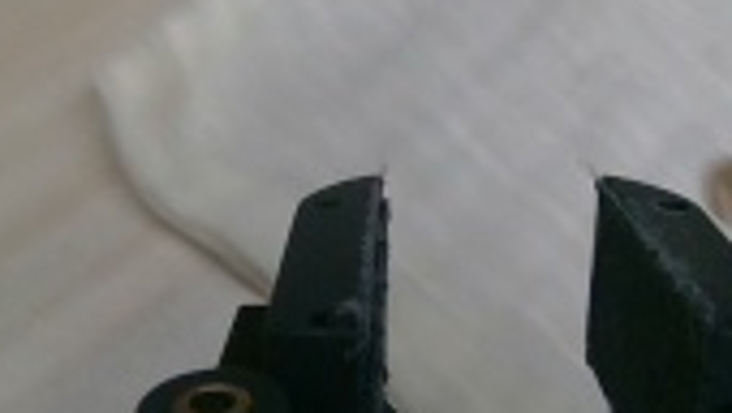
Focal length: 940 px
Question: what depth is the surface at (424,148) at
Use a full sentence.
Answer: The distance between the lens and the surface at (424,148) is 0.169 m.

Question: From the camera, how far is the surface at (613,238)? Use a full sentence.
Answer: The camera sees the surface at (613,238) at a depth of 0.096 m.

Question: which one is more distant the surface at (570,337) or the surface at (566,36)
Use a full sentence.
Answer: Of the surface at (570,337) and the surface at (566,36), the one farther from the camera is the surface at (566,36).

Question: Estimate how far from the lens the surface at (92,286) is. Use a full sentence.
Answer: The distance from the camera to the surface at (92,286) comes out to 0.158 m.

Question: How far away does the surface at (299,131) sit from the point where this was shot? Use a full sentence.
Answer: In this image, the depth of the surface at (299,131) is roughly 0.170 m.

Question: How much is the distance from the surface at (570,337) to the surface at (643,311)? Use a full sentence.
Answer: The estimated distance from the surface at (643,311) to the surface at (570,337) is 0.067 m.

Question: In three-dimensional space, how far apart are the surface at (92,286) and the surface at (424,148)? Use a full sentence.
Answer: Taking depth into account, the surface at (92,286) and the surface at (424,148) are 0.062 m apart.

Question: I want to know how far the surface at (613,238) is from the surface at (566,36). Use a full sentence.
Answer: Going straight from the surface at (613,238) to the surface at (566,36) covers 0.092 m.

